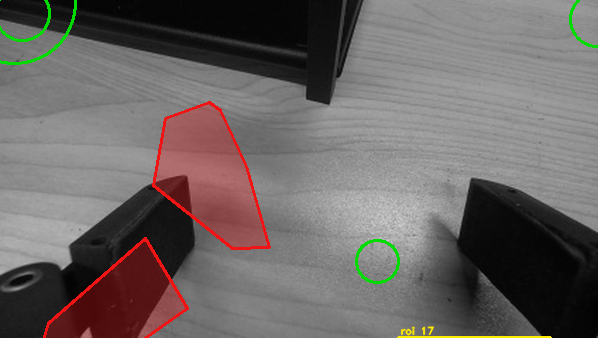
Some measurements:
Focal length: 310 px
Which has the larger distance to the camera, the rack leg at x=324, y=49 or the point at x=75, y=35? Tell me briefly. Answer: The point at x=75, y=35, by depth.
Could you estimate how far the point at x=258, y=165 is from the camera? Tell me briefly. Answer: It's roughly 0.143 m from the lens.
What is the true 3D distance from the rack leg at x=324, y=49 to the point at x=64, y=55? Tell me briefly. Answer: I get 0.152 m.
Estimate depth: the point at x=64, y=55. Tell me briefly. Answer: That's 0.172 m.
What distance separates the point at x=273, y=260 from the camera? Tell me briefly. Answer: Somewhere near 0.125 m.
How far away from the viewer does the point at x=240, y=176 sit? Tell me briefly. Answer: Roughly 0.140 m.
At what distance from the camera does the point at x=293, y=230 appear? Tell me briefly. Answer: Roughly 0.130 m.
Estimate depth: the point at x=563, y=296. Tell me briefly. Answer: 0.061 m or so.
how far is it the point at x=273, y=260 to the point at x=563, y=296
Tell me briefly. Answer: I'd say 0.091 m.
